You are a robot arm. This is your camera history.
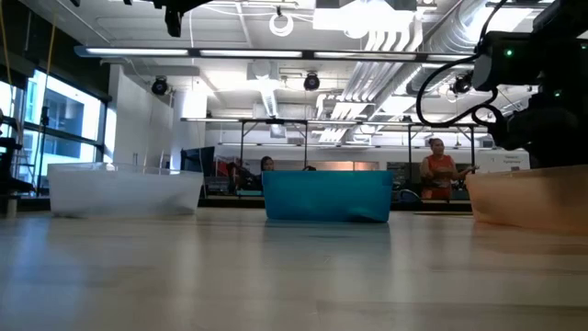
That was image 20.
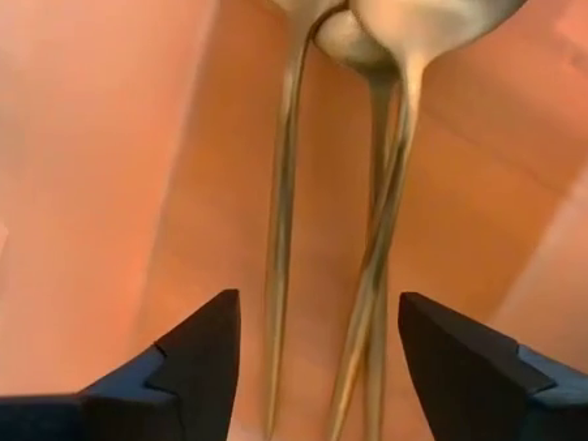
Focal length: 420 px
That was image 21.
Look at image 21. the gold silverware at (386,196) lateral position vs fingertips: 17 mm to the right
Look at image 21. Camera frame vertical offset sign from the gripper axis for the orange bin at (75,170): up
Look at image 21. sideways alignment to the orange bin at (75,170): 78 mm to the left
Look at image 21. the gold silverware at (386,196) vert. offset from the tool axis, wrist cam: 23 mm up
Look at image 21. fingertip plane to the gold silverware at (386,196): 21 mm
